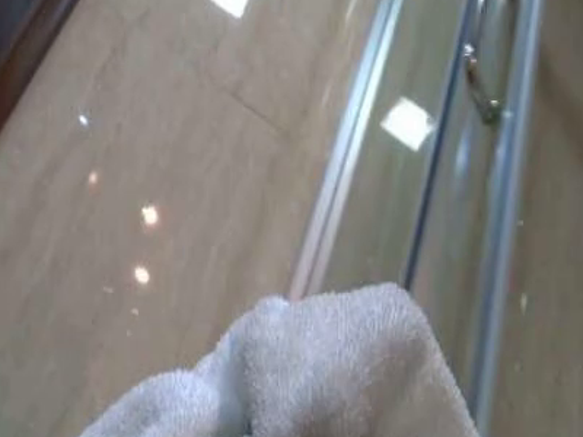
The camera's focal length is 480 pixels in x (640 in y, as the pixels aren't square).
The distance between the lens and the surface at column 168, row 340 is 0.723 m.
The distance between the lens and the surface at column 99, row 209 is 0.757 m.
The distance between the lens and the surface at column 213, row 273 is 0.778 m.
The distance between the lens and the surface at column 462, row 201 is 0.445 m.
The distance between the lens and the surface at column 83, row 289 is 0.709 m.
The distance between the lens and the surface at column 454, row 255 is 0.421 m.
